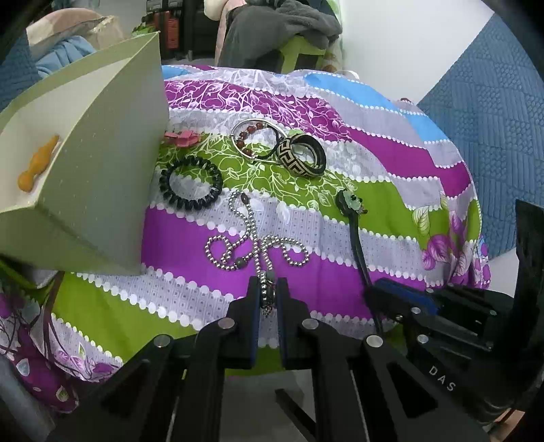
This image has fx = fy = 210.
Operator: Depth reading at the spot at <312, 218>? In meters, please.
Robot: It's about 0.178 m away.
Operator: Where in the image can you see the box?
Robot: <102, 163>
Operator: Who is nearer to the camera, the spot at <362, 334> or the spot at <295, 314>?
Robot: I'd say the spot at <295, 314>.
Operator: Find a patterned cloth. Give the pixel, then the depth in meters.
Robot: <374, 143>, 0.259 m
